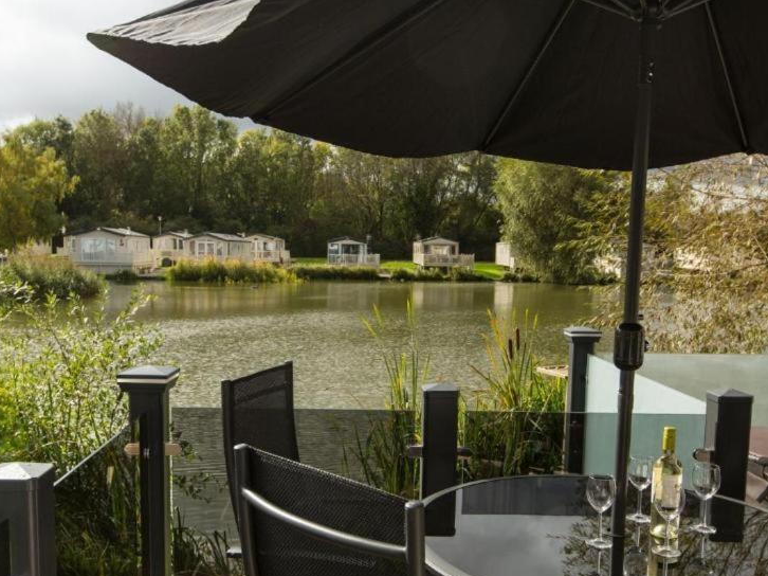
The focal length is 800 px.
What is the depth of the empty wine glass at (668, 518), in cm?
177.9
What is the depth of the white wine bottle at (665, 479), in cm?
176.5
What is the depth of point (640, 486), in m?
1.865
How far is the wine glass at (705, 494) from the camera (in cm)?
178.1
